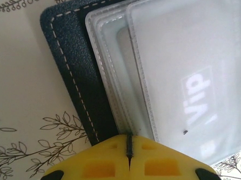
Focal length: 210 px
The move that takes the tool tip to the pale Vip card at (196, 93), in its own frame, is 29 millimeters to the right, 22 millimeters up and 9 millimeters forward.
